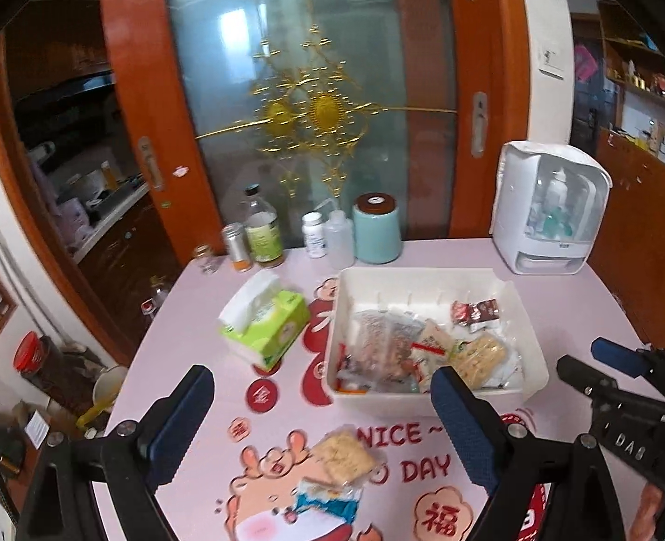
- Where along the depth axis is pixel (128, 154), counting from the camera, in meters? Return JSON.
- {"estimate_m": 1.647}
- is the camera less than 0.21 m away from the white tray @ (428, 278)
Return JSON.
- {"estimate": false}
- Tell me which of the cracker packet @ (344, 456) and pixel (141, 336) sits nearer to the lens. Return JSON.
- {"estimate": "cracker packet @ (344, 456)"}
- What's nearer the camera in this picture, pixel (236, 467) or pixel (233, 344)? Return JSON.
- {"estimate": "pixel (236, 467)"}
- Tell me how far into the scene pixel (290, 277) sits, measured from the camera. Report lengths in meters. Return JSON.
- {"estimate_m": 0.646}
